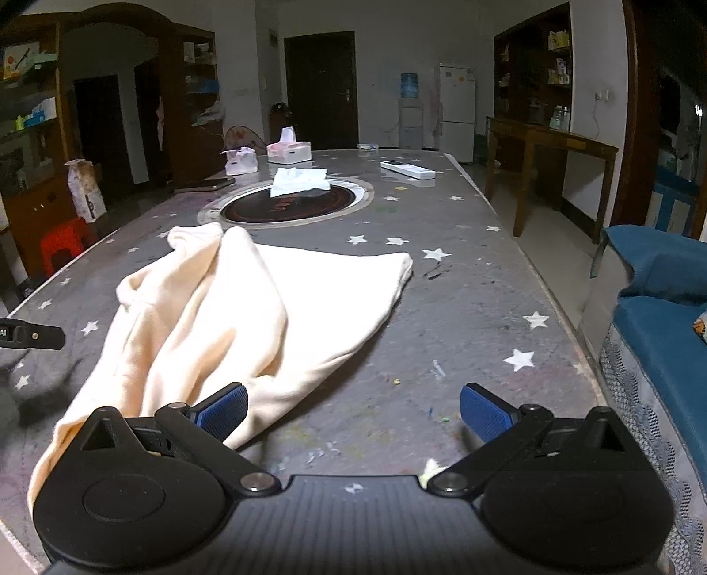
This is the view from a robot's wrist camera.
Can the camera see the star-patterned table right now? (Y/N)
Y

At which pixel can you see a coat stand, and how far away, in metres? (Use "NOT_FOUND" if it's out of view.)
NOT_FOUND

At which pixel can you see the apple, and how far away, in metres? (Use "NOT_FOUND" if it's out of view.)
NOT_FOUND

